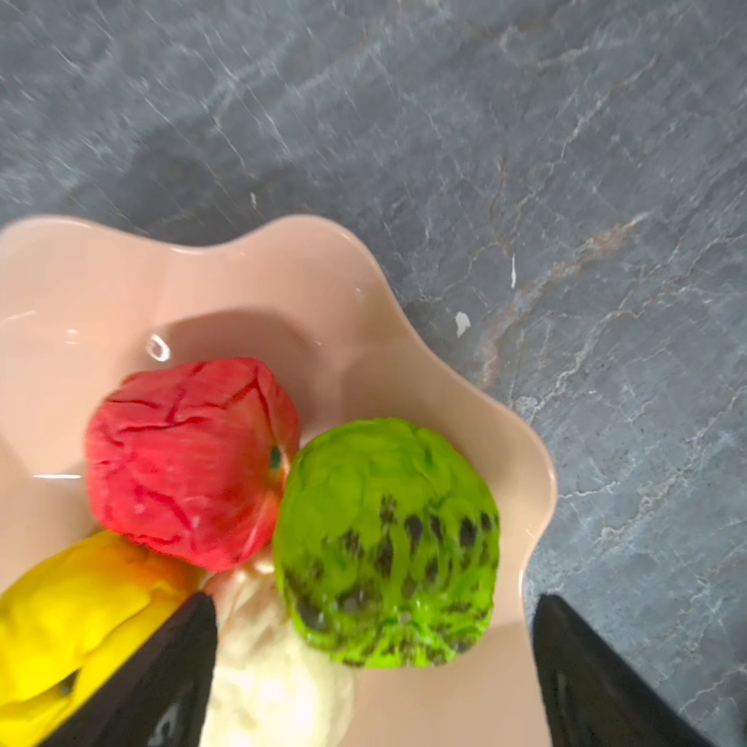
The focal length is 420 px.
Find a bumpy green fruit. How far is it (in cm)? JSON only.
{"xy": [385, 546], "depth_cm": 11.1}
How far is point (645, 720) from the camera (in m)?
0.061
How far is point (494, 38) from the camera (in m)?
0.201
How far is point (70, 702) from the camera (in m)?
0.131
